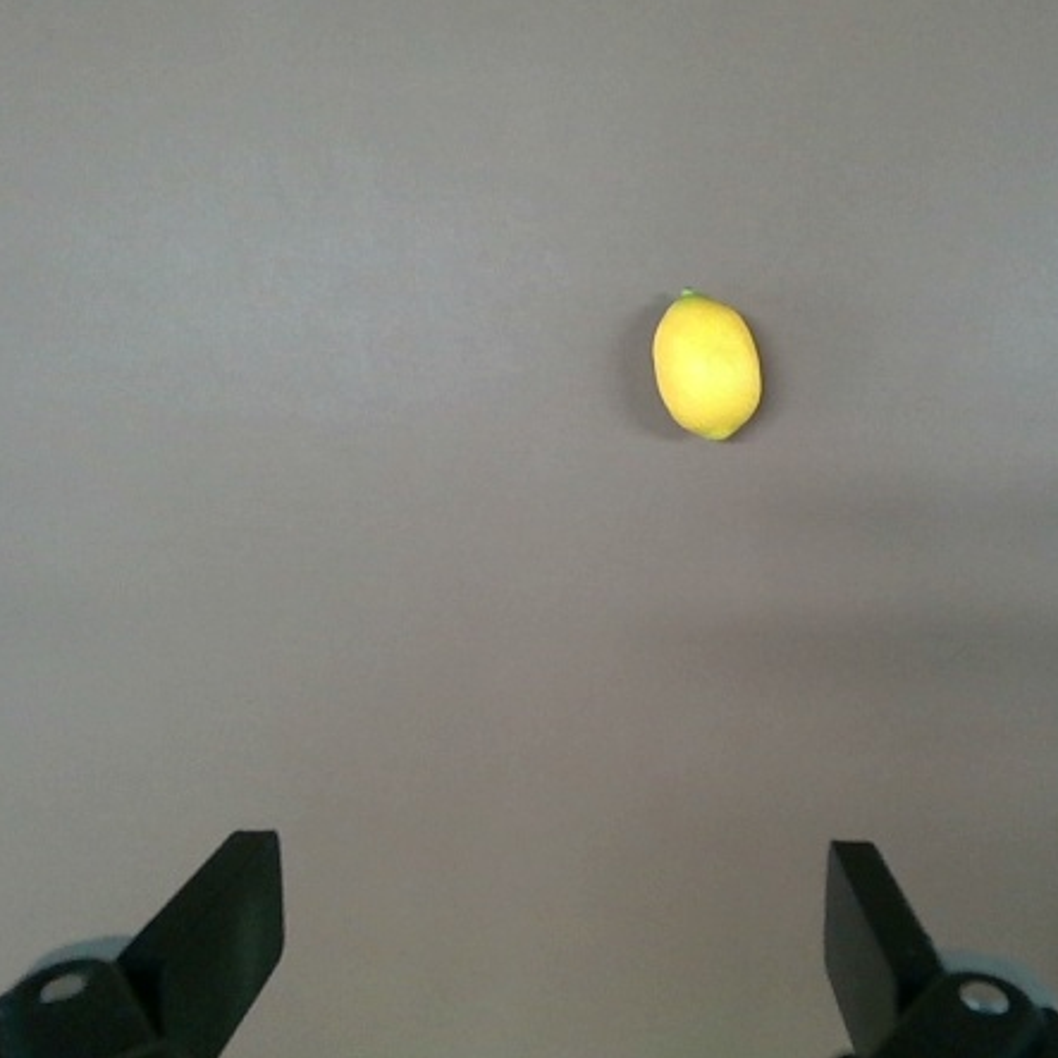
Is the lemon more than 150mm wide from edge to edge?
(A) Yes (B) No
B
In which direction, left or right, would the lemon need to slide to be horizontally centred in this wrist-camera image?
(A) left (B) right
A
